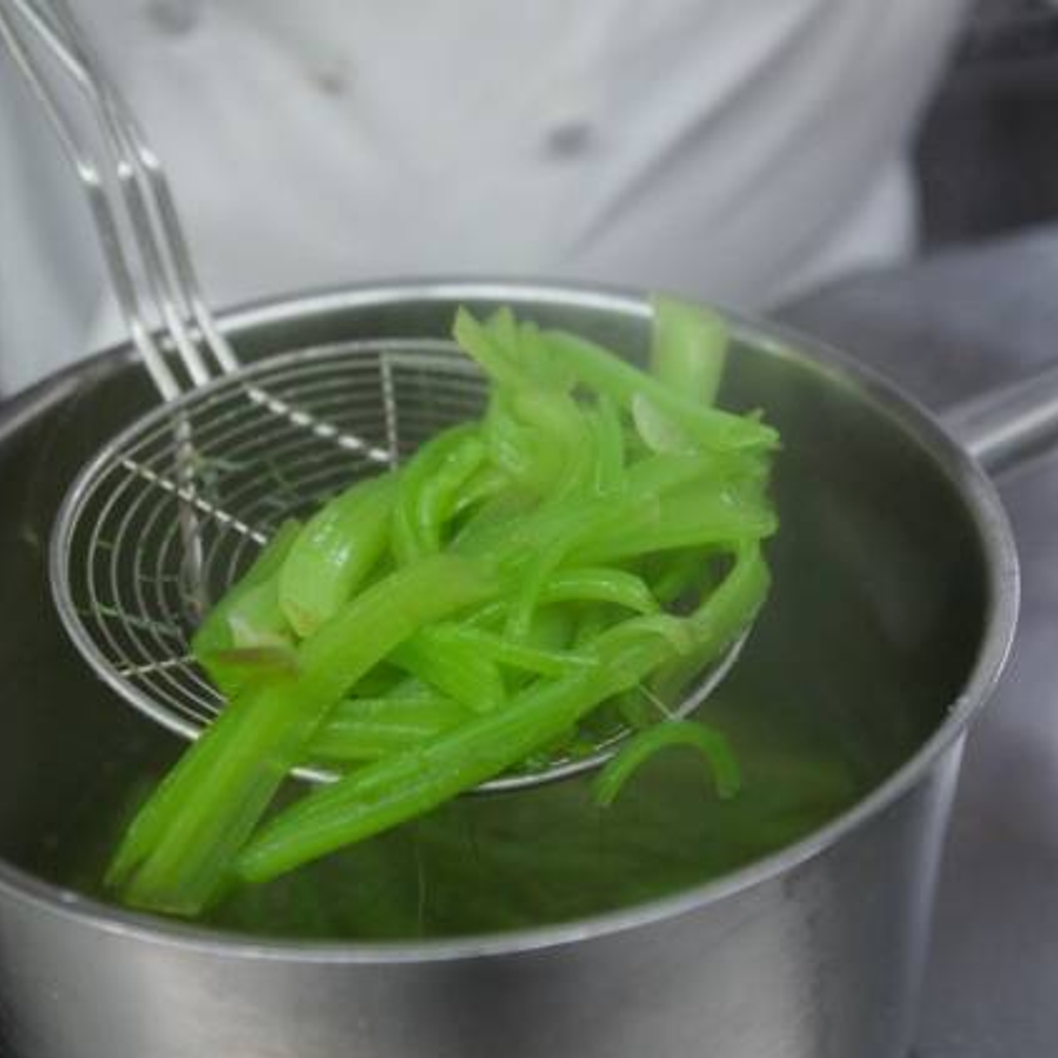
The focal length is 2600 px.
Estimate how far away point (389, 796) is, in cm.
62.2
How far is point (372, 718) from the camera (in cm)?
64.9
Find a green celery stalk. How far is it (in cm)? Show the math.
Position in the image: (450, 755)
Endpoints: (239, 871), (680, 620)
Size in the image = √((680 − 239)² + (871 − 620)²) = 507 px
True size ≈ 12.2 cm
Depth = focal length × true size ÷ size in the image = 2600 × 12.2 ÷ 507 = 62.6 cm
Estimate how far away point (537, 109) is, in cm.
93.2
